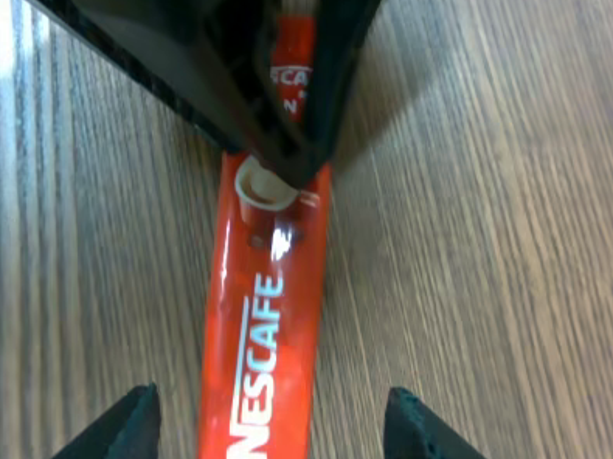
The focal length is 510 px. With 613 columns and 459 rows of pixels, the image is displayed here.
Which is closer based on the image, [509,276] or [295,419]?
[295,419]

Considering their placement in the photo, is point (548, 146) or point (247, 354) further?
point (548, 146)

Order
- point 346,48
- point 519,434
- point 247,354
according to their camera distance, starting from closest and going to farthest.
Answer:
point 346,48 < point 247,354 < point 519,434

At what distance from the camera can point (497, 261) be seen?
0.158m

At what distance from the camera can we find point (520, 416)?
15.1 cm

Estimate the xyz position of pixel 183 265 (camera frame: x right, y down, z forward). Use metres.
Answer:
(-0.034, 0.010, 0.139)

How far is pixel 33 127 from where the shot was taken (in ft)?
0.449

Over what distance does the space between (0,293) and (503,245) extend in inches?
5.75

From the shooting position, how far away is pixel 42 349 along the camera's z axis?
0.128 metres

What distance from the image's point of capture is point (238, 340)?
0.425 feet

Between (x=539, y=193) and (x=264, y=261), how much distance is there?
9.3 cm

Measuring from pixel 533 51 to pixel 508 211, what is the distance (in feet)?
0.189

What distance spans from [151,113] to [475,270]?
0.353ft

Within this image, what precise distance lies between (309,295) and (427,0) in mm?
107

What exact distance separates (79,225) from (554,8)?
173 millimetres

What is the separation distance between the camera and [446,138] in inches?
6.38

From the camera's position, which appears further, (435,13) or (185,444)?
(435,13)

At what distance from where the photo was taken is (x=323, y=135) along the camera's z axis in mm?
122

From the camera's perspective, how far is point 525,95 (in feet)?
0.560

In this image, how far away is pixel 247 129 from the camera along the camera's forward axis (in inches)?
3.63

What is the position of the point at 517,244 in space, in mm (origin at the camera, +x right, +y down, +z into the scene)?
(65, 5, 161)

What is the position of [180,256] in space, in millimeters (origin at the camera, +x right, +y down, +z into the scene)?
(-35, 8, 139)

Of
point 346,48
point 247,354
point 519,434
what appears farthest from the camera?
point 519,434
